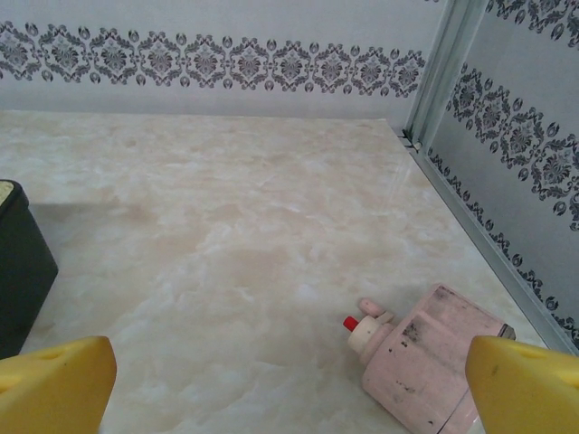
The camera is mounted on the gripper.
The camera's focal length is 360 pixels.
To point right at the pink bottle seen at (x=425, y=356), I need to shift 3.1 in right and 3.5 in down.
